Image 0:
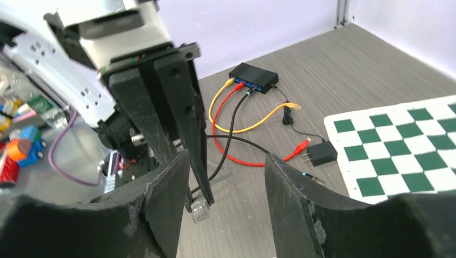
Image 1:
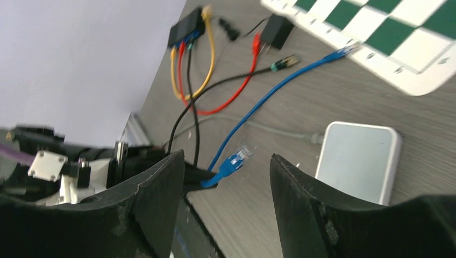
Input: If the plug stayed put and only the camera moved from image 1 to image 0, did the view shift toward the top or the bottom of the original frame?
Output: The top.
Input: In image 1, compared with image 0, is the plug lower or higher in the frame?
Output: Higher.
